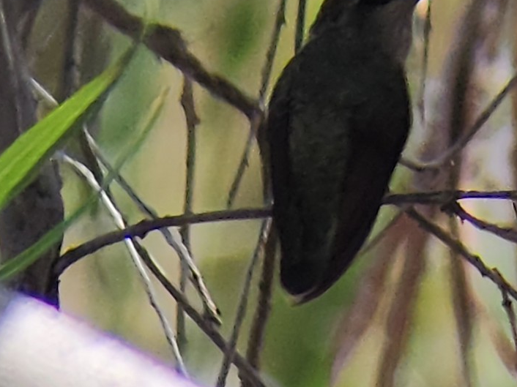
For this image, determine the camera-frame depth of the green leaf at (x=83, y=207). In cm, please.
27.7
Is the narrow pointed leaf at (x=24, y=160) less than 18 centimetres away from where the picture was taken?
no
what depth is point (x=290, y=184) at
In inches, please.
15.8
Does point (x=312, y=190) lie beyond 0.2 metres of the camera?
yes
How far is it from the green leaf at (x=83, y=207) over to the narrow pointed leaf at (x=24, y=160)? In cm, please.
1.4
